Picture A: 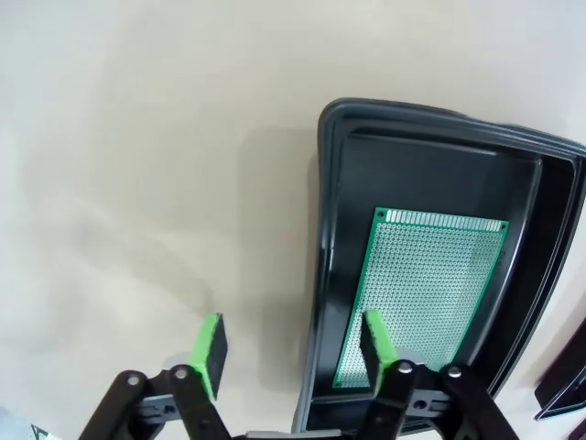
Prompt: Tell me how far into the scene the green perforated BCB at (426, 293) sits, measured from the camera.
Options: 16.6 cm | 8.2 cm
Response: 16.6 cm

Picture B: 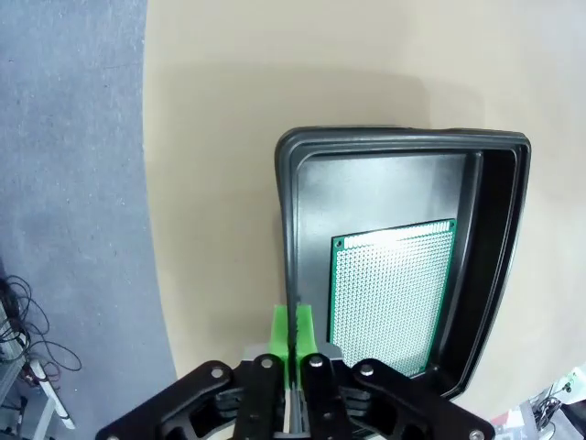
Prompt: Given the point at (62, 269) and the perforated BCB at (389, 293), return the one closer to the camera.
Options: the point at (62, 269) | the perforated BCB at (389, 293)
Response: the perforated BCB at (389, 293)

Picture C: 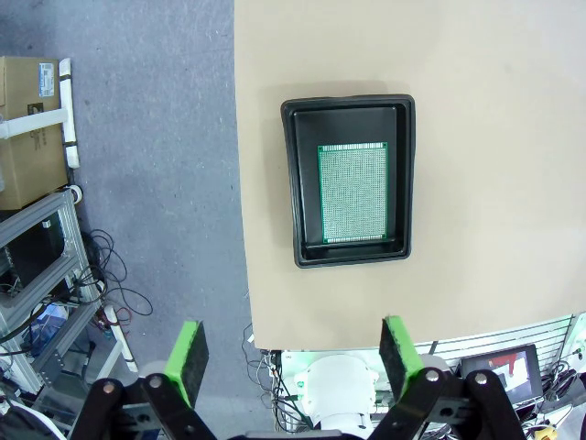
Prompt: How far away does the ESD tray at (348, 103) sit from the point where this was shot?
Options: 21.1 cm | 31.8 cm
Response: 31.8 cm

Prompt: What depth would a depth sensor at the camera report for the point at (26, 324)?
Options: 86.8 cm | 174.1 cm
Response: 86.8 cm

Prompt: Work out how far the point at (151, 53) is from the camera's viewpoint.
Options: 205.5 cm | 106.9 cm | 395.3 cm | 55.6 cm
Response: 106.9 cm

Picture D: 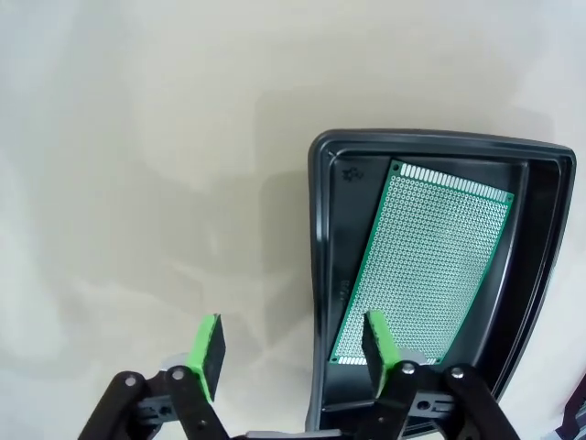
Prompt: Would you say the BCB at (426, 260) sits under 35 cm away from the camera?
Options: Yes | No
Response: Yes

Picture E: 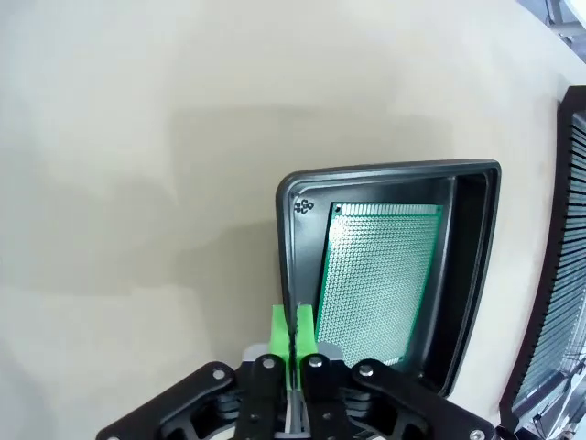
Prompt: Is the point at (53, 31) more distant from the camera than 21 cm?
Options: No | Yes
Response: No

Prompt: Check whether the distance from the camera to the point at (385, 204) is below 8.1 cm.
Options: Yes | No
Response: No

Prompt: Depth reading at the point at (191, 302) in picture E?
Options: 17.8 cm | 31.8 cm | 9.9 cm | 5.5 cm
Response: 17.8 cm

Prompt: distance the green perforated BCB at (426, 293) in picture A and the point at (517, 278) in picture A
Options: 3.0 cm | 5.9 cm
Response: 5.9 cm

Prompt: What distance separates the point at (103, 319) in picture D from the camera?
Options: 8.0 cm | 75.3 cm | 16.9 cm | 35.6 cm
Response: 16.9 cm

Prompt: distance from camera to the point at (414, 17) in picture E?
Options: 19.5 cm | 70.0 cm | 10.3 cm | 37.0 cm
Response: 19.5 cm

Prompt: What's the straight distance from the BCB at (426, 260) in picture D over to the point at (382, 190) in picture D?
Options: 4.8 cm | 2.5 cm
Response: 4.8 cm

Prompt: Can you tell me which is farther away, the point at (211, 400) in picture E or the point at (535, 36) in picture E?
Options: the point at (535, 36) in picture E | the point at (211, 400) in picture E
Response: the point at (535, 36) in picture E

